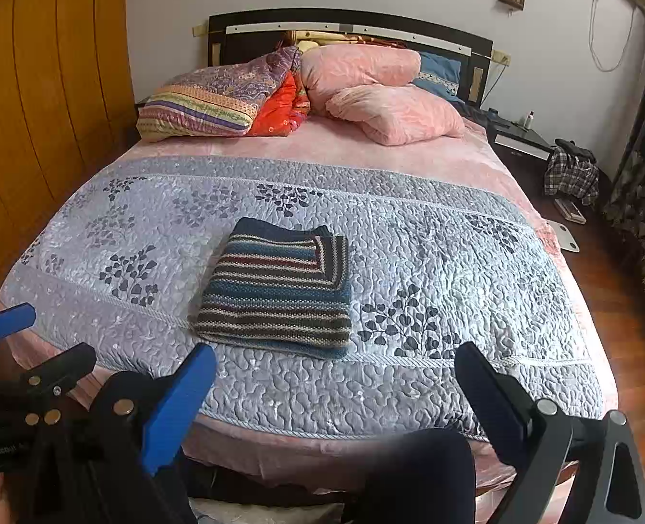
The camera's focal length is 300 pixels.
nearer the camera, the grey quilted bedspread at (455, 258) or the striped knit garment at (282, 286) = striped knit garment
the plaid cloth at (570, 176) depth (from camera) (m) = 1.540
direct distance the grey quilted bedspread at (455, 258)–the nightstand at (517, 138) (m) = 1.470
depth at the nightstand at (517, 138) (m) = 1.449
3D dist the striped knit garment at (282, 286) to the spot at pixel (480, 112) (m) = 1.683
